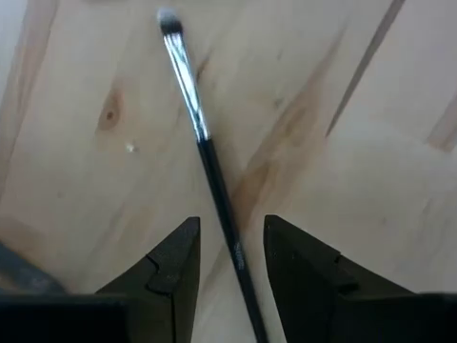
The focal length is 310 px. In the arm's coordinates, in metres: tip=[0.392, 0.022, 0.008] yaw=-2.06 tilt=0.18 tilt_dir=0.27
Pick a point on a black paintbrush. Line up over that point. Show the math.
Black paintbrush: pixel (203, 148)
Where the gripper would land: (233, 212)
Offset right in the picture ≈ -0.013 m
Offset up in the picture ≈ 0.026 m
Picture right, in the arm's axes = (cos(yaw), sin(yaw)) = (cos(-2.06), sin(-2.06)) = (-0.470, -0.883)
Picture up, in the arm's axes = (-sin(yaw), cos(yaw)) = (0.883, -0.470)
Move = offset right × picture right + offset up × picture up = -0.013 × (-0.470, -0.883) + 0.026 × (0.883, -0.470) = (0.029, -0.001) m
Target = tip + move = (0.392, 0.022) + (0.029, -0.001) = (0.421, 0.021) m
Length of the move = √(0.029² + (-0.001)²) = 0.029 m
Lined up before the move (within 0.02 m)? 0.029 ≥ 0.02, so no
